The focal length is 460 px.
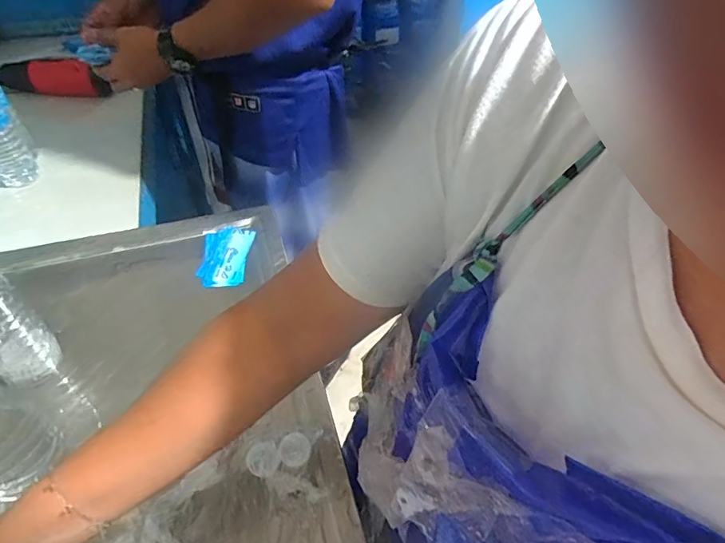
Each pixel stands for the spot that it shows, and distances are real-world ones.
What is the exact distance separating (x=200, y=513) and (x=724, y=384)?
1.401 feet

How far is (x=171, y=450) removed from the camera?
1.083ft

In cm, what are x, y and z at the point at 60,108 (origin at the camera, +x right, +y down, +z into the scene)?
(-63.6, -34.2, 96.4)

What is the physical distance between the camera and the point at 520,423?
8.56 inches

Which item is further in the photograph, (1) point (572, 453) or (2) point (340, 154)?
(2) point (340, 154)

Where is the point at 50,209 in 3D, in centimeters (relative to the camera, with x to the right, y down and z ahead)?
(-52.6, -10.4, 77.2)

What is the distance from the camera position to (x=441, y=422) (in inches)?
7.96

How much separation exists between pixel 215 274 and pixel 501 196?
480mm

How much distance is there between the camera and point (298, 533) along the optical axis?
0.412 m

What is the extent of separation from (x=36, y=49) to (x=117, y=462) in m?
1.292

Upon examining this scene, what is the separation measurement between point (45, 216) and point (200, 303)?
39.3cm

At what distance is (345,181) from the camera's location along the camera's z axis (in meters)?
0.951

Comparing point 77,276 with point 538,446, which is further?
point 77,276

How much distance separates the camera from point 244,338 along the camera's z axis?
13.36 inches

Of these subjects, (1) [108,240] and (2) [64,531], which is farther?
(1) [108,240]

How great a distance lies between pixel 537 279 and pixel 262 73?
0.652 metres

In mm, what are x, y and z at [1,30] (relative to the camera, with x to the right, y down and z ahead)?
(-889, -592, 1126)

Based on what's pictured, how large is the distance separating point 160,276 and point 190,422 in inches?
13.30

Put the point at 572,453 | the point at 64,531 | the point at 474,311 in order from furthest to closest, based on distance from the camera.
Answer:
1. the point at 64,531
2. the point at 474,311
3. the point at 572,453

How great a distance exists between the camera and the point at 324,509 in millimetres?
425

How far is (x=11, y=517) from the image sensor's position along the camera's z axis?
30.2cm

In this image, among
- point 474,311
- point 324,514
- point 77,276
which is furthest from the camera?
point 77,276

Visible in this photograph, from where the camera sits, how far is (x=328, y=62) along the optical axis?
0.776m
